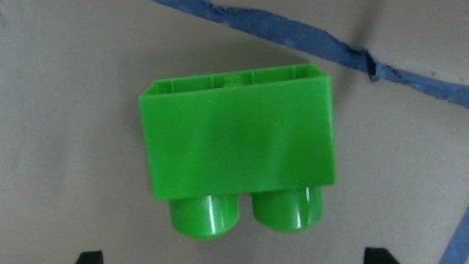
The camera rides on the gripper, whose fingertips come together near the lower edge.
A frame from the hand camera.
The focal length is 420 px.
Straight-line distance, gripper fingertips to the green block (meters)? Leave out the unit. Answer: 0.054
